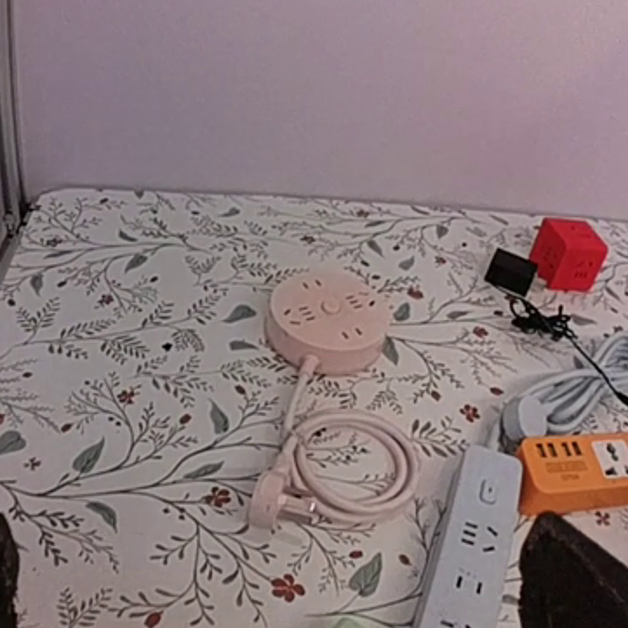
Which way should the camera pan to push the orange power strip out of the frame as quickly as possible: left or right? left
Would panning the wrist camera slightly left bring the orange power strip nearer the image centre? no
